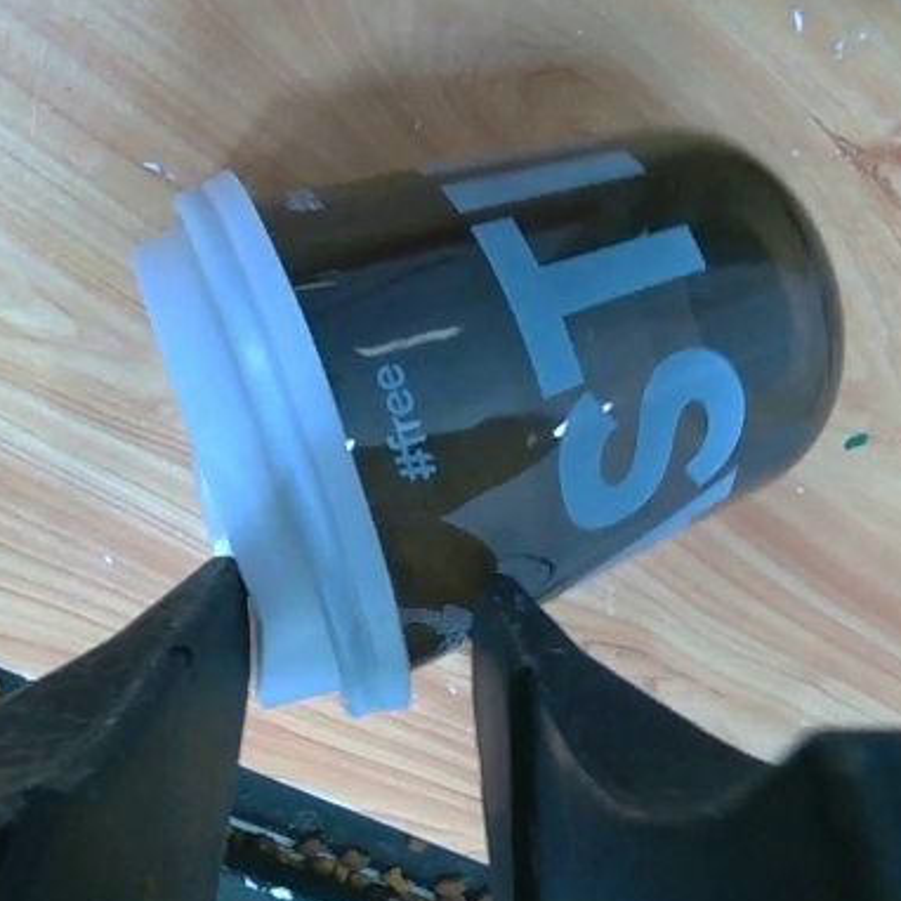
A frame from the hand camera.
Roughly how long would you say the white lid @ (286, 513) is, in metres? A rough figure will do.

That's around 0.07 metres.

